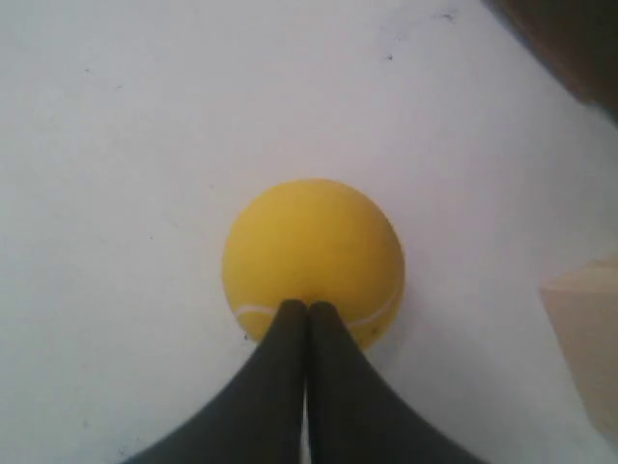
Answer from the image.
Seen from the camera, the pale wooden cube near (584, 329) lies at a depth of 178 mm.
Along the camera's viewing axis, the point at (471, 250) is 194 mm out.
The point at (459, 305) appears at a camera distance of 190 mm.
